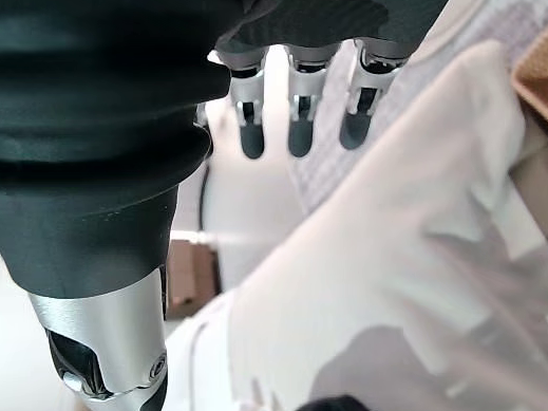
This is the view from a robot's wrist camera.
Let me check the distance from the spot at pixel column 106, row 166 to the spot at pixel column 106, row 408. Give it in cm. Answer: 5.3 cm
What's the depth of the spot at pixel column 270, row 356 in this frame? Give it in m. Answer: 0.516 m
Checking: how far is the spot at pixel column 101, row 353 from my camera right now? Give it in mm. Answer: 59 mm
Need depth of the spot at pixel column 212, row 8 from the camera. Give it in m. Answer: 0.057 m
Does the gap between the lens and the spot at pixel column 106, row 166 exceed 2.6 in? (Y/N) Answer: N
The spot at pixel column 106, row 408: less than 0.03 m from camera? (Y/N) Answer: N
